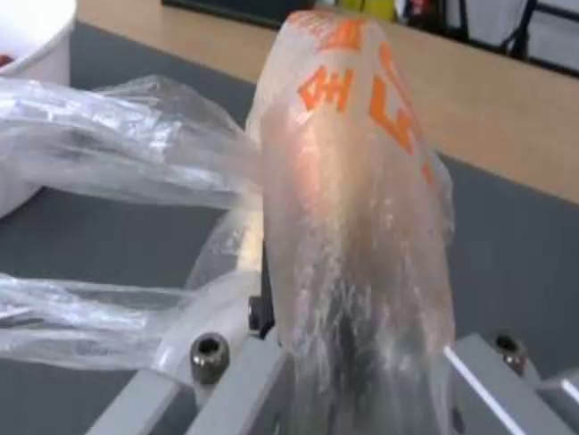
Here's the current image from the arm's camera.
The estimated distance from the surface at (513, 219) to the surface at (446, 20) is 257 centimeters.
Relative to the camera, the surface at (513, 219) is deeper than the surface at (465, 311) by 8 centimeters.
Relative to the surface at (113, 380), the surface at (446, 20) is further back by 242 centimeters.
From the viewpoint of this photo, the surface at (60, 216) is 35 centimeters away.
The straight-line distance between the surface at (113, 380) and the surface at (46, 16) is 26 centimeters.
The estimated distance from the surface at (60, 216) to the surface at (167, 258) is 10 centimeters.
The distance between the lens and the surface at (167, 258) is 34 centimeters.
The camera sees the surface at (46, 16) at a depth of 38 centimeters.
